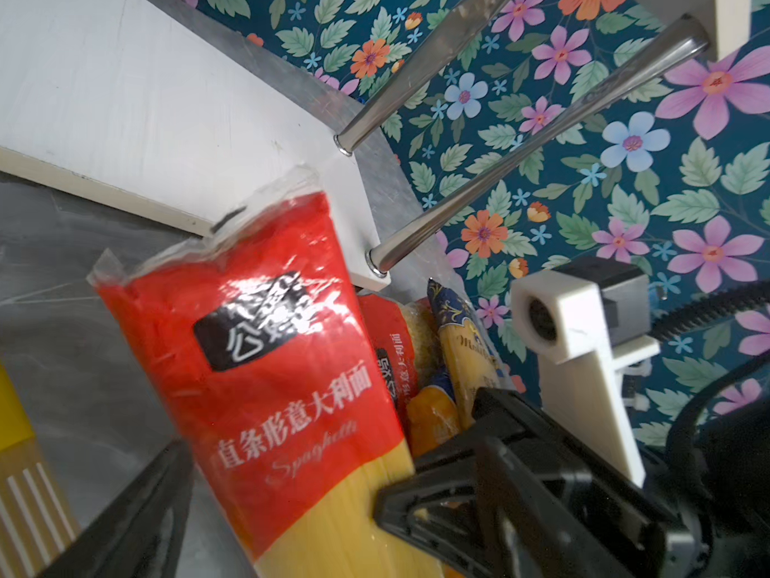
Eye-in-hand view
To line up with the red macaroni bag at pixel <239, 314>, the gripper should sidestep left.
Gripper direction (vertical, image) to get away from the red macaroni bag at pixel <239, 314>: down.
